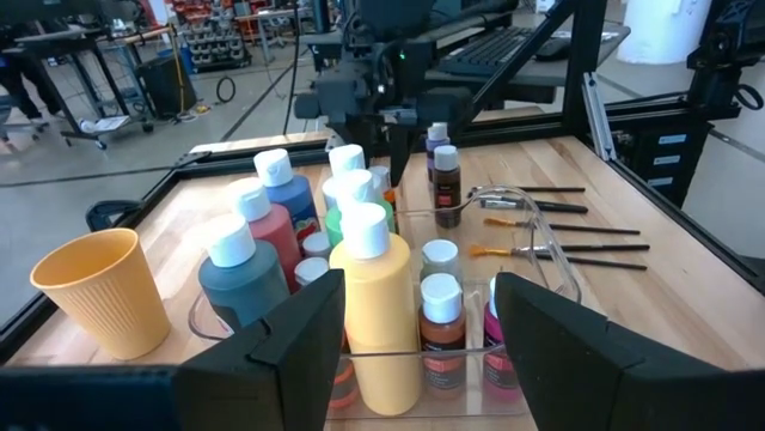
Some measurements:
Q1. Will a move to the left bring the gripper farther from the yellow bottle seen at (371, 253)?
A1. Nope

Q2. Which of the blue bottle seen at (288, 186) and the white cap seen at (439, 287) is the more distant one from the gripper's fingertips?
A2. The blue bottle

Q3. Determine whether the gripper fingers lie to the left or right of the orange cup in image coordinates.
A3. Right

